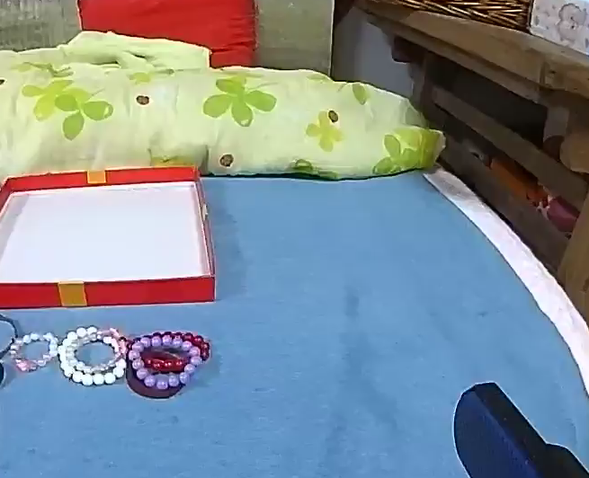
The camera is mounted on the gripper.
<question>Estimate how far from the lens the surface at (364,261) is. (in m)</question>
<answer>Approximately 0.626 m.</answer>
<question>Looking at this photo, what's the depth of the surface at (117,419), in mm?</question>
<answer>Maybe 399 mm.</answer>
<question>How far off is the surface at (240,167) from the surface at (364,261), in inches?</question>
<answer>About 9.7 in, straight-line.</answer>
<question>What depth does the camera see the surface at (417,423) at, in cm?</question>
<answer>43.2 cm, roughly.</answer>
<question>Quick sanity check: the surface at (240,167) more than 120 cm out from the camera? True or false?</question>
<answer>false</answer>
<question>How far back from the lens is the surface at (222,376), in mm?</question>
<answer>449 mm or so.</answer>
